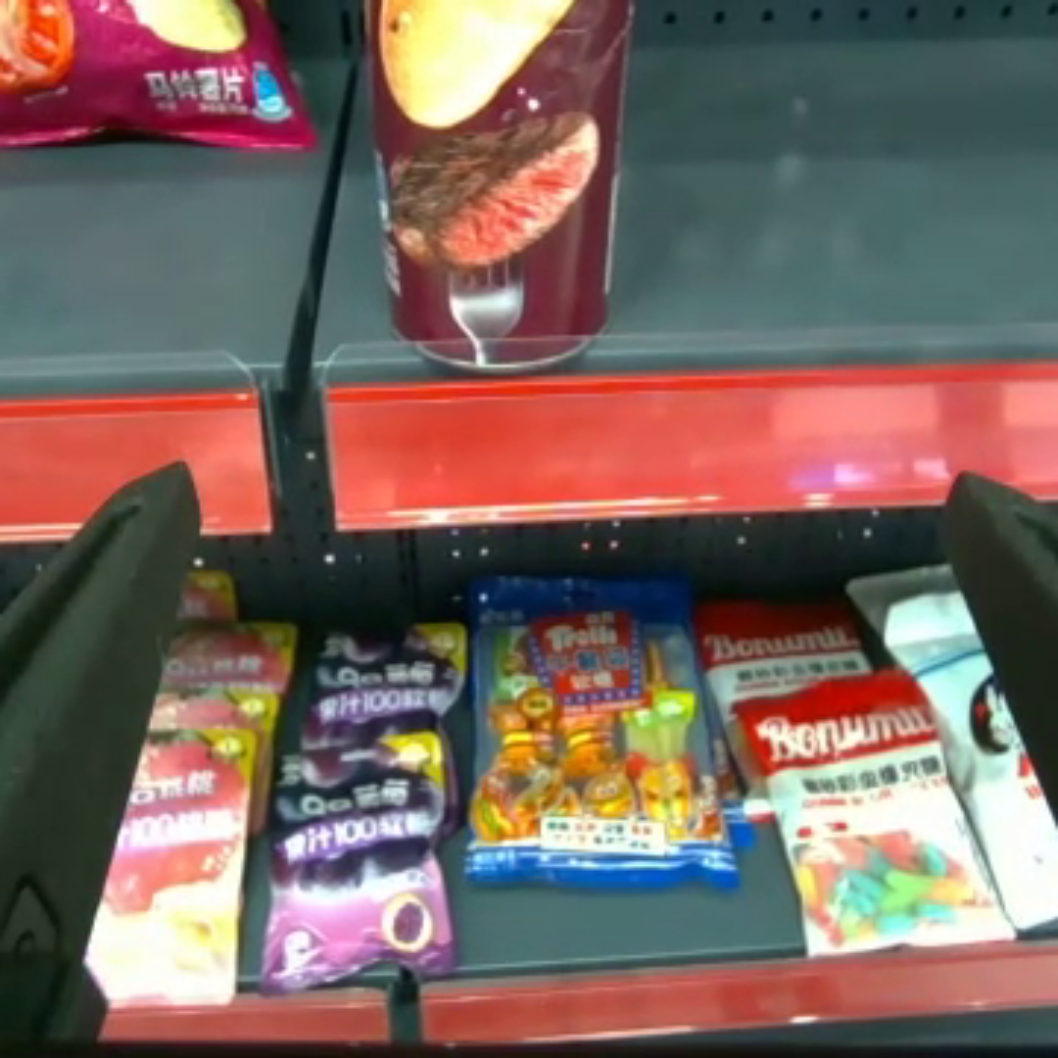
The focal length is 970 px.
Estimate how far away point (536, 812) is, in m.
0.588
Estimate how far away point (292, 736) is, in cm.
64.9
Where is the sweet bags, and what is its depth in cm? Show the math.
Pixel: (577, 706)
Edge pixels: (474, 729), (709, 734)
Span in pixels = sqrt((709 - 474)^2 + (734 - 729)^2) = 235 px
Actual span: about 15.4 cm
Distance = focal length * actual span / span in pixels = 970 * 15.4 / 235 = 63.6 cm
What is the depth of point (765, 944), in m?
0.560
